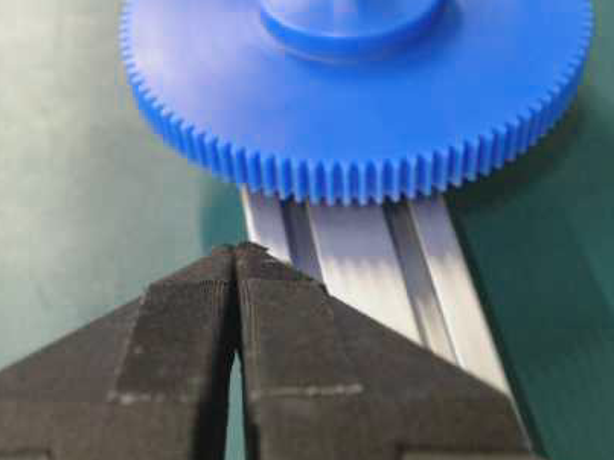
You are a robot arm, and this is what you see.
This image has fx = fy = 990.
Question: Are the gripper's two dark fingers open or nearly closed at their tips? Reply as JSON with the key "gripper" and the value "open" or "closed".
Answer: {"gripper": "closed"}

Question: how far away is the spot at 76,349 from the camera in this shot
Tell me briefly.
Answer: The camera sees the spot at 76,349 at a depth of 4.2 inches.

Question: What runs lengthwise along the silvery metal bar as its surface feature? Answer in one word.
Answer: Grooves

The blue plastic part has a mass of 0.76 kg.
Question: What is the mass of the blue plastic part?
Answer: The blue plastic part has a mass of 0.76 kg.

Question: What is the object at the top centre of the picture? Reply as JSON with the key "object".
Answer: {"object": "gear"}

